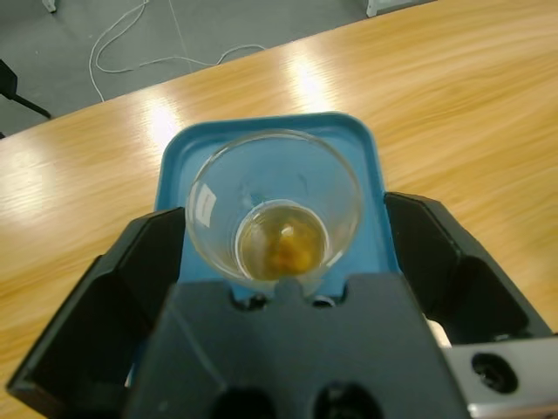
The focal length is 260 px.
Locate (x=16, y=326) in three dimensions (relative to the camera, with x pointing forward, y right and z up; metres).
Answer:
(0.179, -0.194, -0.072)

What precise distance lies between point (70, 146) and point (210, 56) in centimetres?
143.7

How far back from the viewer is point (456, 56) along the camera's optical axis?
24.7cm

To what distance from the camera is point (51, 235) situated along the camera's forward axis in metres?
0.205

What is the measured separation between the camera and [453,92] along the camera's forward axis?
23.1 centimetres

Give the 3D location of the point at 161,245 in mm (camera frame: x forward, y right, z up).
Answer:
(95, -45, -7)

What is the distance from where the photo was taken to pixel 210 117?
23.9cm

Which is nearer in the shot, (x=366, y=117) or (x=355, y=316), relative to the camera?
(x=355, y=316)

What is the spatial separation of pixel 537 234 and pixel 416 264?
159mm

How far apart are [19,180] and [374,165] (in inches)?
12.17

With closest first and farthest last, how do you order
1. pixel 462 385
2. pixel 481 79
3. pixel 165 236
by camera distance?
pixel 462 385
pixel 165 236
pixel 481 79

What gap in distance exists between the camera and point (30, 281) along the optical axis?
0.628 ft

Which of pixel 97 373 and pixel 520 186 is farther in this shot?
pixel 520 186

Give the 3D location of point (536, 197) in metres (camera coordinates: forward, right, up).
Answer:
(0.190, 0.188, 0.021)

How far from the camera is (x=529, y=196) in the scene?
19.0cm

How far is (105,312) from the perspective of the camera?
0.072m

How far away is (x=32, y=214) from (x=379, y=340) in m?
0.284

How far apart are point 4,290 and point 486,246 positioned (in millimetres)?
356

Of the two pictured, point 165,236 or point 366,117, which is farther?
point 366,117

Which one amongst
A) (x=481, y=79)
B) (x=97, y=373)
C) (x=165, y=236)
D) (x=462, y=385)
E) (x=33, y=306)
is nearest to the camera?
(x=462, y=385)

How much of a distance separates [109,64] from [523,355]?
1956 mm

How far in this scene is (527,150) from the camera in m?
0.205

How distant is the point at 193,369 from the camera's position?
1.70 inches
